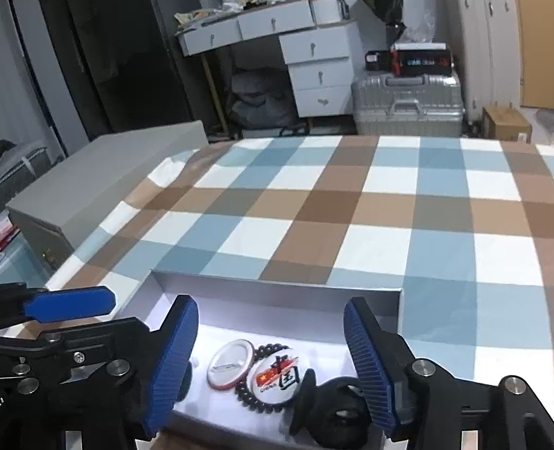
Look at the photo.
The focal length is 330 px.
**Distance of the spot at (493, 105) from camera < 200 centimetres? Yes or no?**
yes

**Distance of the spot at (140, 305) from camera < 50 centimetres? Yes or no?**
yes

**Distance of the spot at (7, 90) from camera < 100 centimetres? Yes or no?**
no

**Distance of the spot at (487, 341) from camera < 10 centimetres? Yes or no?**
no

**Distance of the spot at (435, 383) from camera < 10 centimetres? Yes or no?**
yes

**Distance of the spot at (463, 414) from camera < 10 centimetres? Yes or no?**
yes

